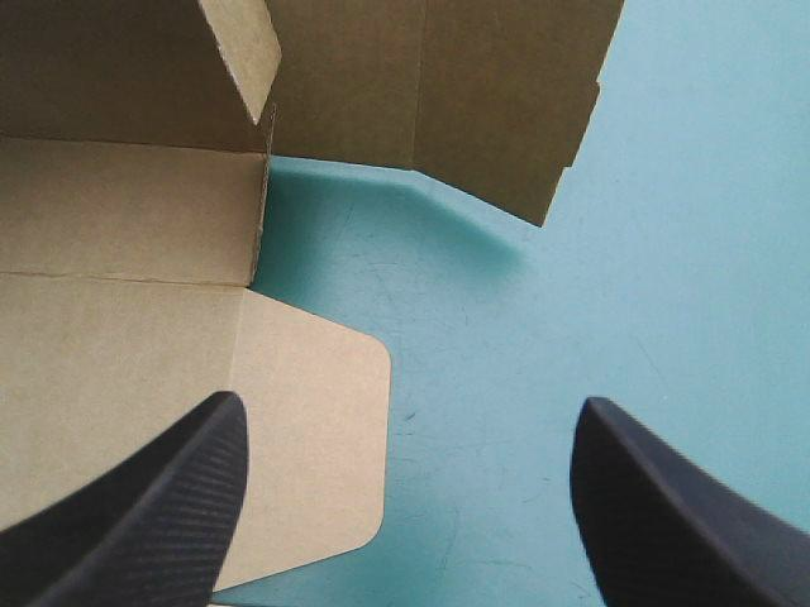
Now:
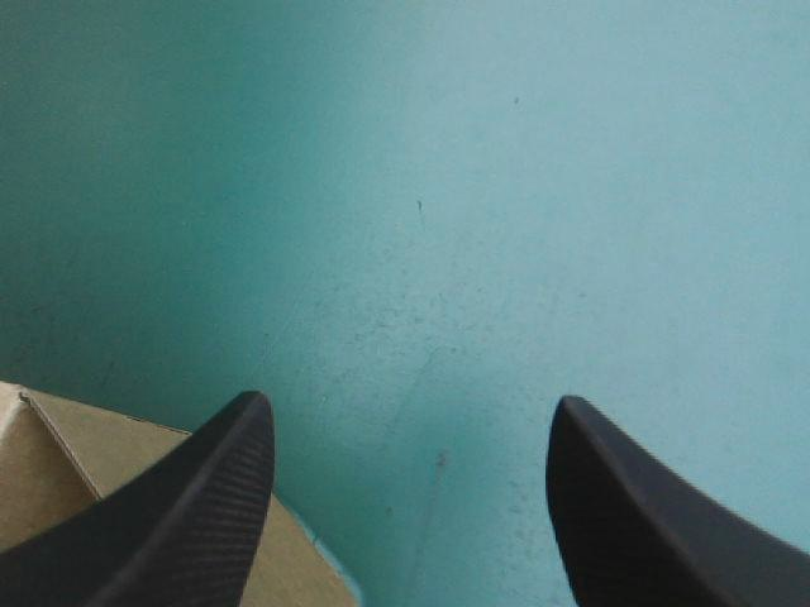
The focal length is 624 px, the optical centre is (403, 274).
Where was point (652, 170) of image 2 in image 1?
out of view
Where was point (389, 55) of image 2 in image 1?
out of view
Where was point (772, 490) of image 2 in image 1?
[668, 160]
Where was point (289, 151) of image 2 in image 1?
out of view
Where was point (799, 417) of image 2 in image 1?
[679, 119]
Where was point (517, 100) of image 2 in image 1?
out of view
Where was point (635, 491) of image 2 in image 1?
on the gripper
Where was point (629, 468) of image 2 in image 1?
on the gripper
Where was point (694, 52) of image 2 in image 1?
out of view
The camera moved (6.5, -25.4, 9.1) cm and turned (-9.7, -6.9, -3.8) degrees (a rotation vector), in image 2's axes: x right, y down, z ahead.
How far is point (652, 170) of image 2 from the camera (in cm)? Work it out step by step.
Same point in image 1: out of view, so can't triangulate
Estimated depth ≈ 36.9 cm
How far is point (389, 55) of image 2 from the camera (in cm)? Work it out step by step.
Same point in image 1: out of view, so can't triangulate
Estimated depth ≈ 39.4 cm
